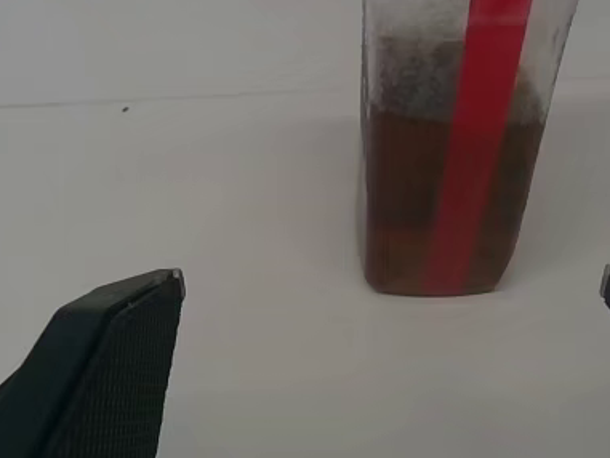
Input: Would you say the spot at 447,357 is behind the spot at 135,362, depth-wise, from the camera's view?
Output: yes
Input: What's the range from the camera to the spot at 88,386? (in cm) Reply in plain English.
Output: Looking through the camera, the spot at 88,386 is about 6.8 centimetres away.
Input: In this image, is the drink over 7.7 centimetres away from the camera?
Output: yes
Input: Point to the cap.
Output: I'd need a view that shows the cap, and this one doesn't.
